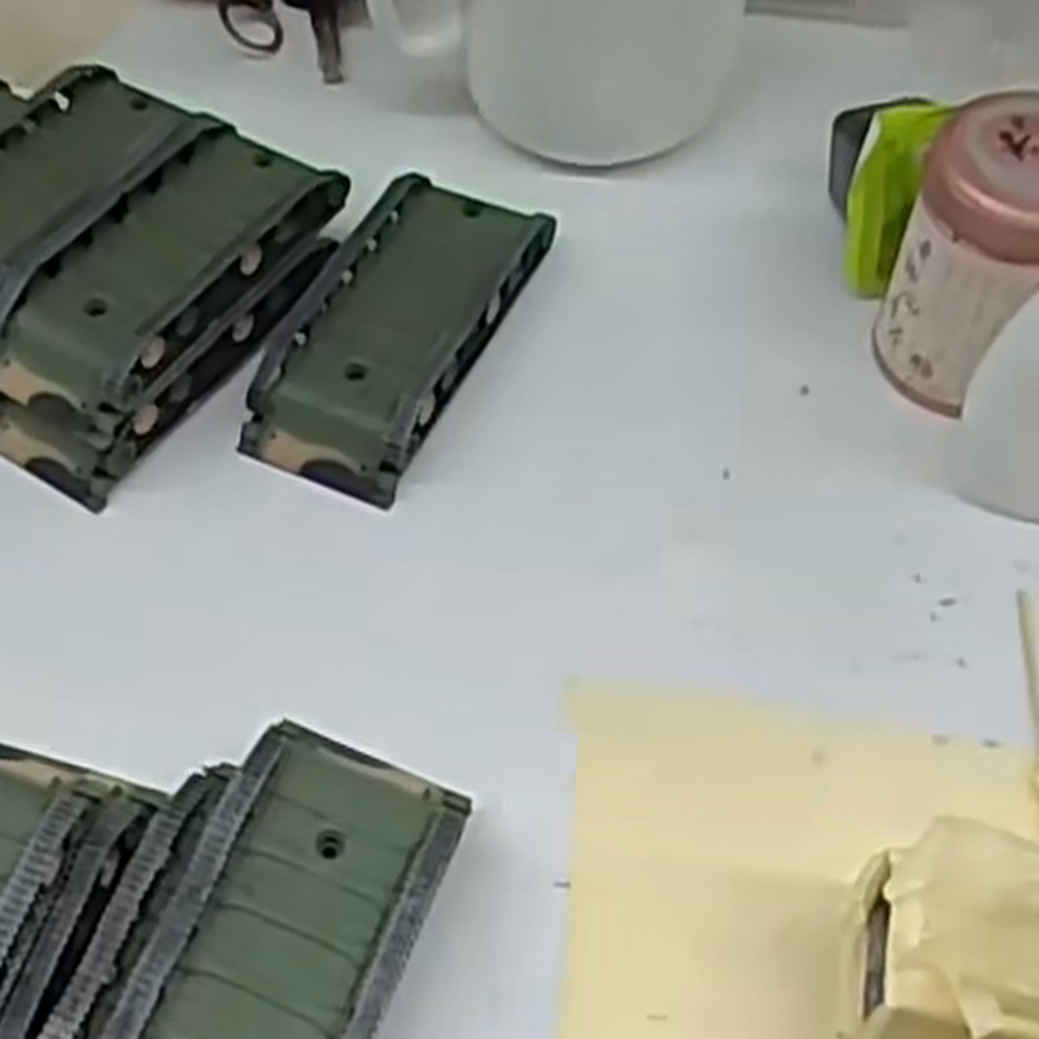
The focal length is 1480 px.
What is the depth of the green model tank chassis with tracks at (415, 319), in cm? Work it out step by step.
Endpoints: (471, 196), (299, 476)
True size ≈ 8.4 cm
Size in pixels = sqrt((471 - 299)^2 + (476 - 196)^2) = 329 px
Depth = focal length * true size / size in pixels = 1480 * 8.4 / 329 = 37.8 cm
